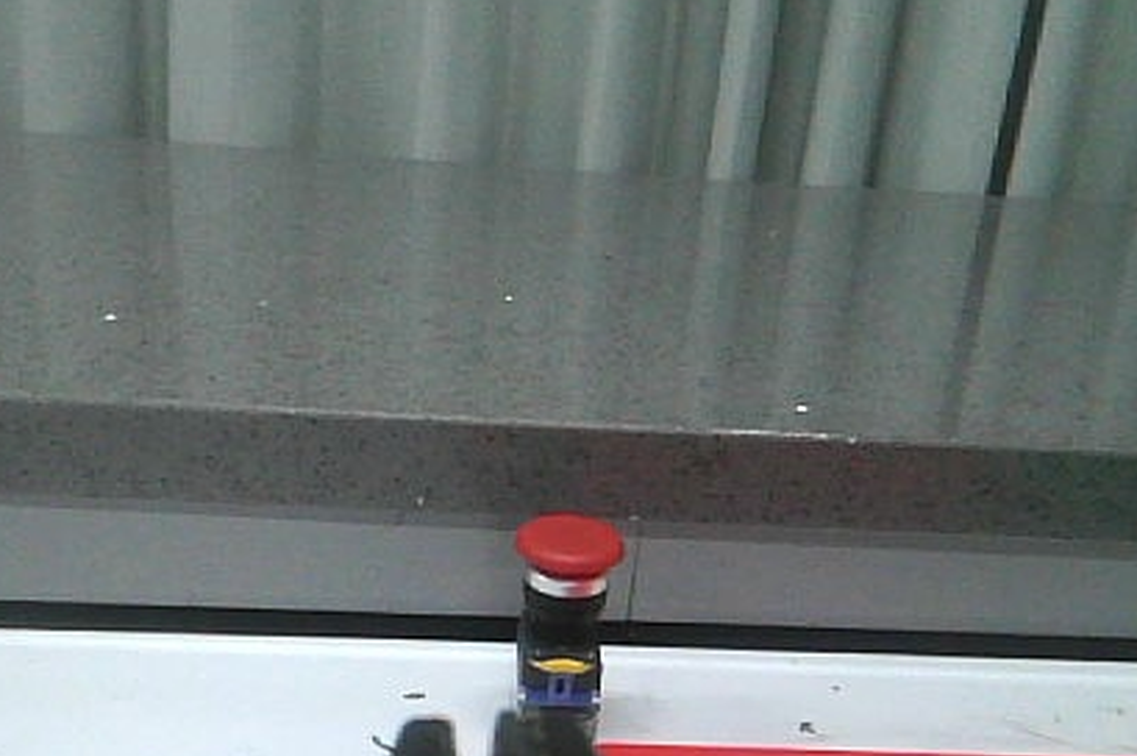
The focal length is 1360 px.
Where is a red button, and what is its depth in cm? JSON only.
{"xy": [565, 546], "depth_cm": 46.5}
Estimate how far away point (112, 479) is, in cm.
52.0
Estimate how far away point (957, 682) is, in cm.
55.7
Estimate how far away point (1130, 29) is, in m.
1.101
